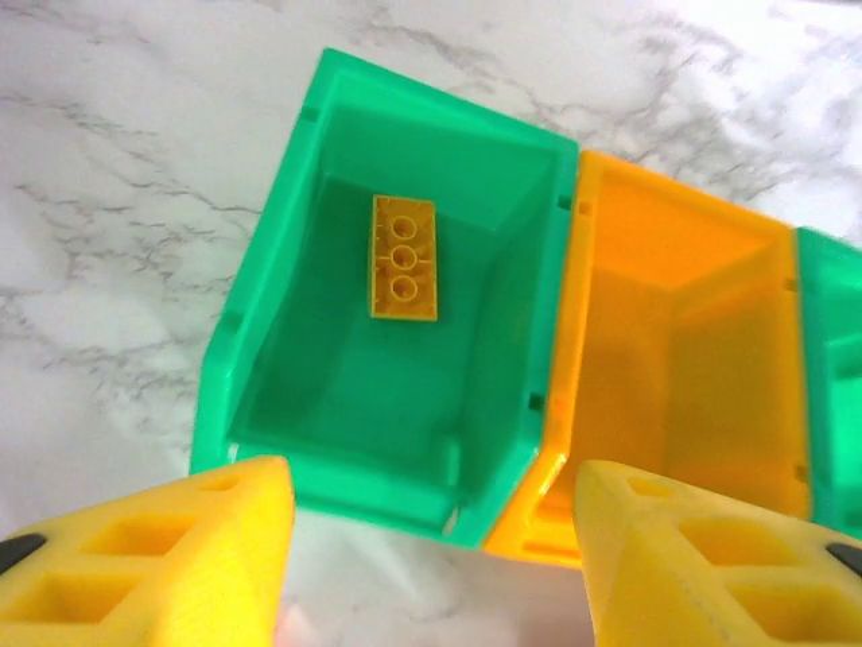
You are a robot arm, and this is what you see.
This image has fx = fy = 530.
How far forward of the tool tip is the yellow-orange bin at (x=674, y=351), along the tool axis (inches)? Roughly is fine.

8in

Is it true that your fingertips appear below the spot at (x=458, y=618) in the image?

no

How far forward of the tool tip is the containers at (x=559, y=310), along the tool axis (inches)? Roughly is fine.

5in

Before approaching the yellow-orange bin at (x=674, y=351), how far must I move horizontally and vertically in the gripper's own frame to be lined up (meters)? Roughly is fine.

right by 0.14m, down by 0.09m

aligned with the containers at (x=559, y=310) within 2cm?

no

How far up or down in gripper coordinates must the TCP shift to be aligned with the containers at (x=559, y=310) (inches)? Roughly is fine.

down by 1in

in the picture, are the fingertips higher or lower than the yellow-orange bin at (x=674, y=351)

lower

